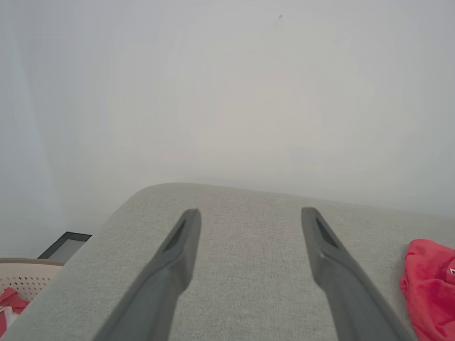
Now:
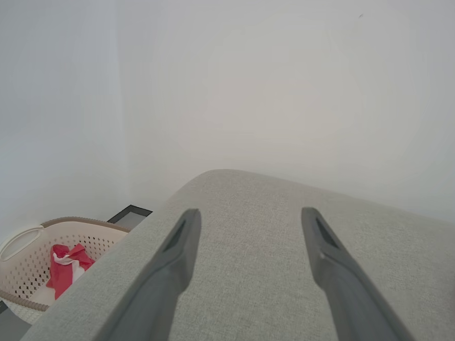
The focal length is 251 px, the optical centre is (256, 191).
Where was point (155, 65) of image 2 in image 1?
[71, 78]
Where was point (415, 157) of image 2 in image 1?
[349, 149]
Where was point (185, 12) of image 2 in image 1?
[97, 19]
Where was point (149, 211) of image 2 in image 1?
[88, 236]
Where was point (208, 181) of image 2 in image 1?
[144, 201]
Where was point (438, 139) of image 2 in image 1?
[367, 131]
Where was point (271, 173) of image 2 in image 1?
[215, 180]
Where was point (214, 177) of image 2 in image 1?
[150, 195]
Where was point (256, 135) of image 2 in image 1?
[194, 144]
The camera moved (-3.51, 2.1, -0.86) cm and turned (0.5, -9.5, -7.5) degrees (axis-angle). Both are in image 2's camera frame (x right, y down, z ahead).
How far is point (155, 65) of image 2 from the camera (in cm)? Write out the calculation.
In image 1: (71, 78)
Lens distortion: too large to triangulate
Depth: about 67.0 cm
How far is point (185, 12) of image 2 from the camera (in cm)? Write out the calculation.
In image 1: (97, 19)
Lens distortion: too large to triangulate
Depth: about 59.3 cm
